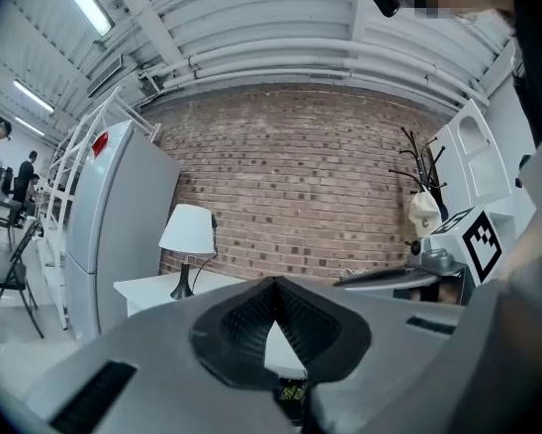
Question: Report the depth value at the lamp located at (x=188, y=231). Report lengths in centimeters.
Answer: 48.6 centimeters

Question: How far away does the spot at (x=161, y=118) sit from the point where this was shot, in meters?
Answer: 1.372 meters

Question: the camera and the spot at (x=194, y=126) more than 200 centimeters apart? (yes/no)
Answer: no

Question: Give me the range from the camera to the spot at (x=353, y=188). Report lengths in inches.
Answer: 36.5 inches

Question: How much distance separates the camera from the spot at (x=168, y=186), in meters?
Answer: 0.976 meters

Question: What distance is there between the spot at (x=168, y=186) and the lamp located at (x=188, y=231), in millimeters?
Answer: 739 millimeters

